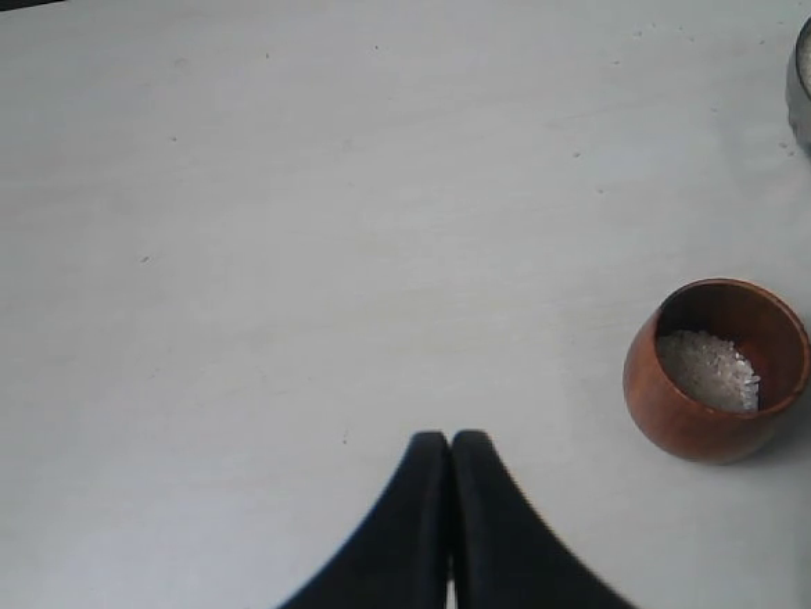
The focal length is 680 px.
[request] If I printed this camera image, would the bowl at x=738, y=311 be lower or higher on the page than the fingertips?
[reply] In the camera image, the bowl at x=738, y=311 appears higher than the fingertips.
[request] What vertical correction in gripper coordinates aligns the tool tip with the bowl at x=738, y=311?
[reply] The up/down offset of the bowl at x=738, y=311 from the tool axis, in the gripper frame, is 4.8 centimeters down.
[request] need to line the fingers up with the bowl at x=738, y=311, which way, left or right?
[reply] From the hand's current position, the bowl at x=738, y=311 is to the right.
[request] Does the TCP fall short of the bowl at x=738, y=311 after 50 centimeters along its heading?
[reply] No.
